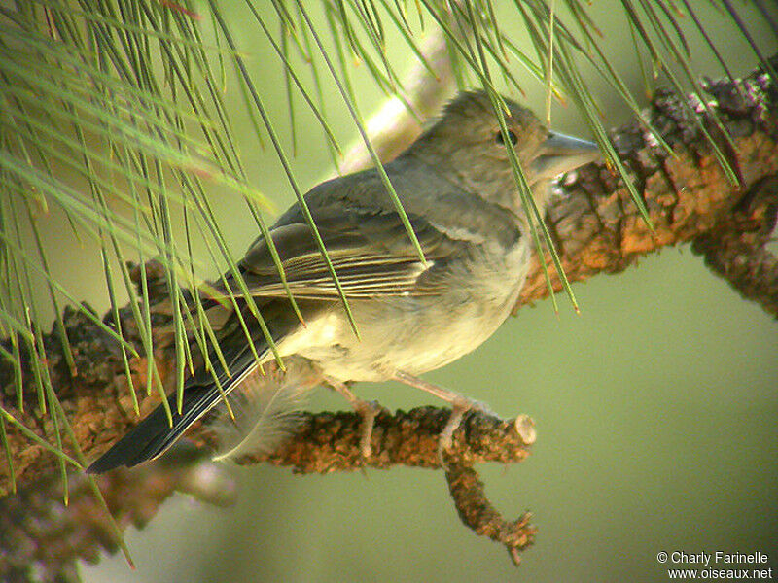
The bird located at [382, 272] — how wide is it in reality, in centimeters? About 6.7 cm, judging by the image.
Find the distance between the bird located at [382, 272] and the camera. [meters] Roughly 0.289 m.
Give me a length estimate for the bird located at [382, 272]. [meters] Roughly 0.148 m at its longest.
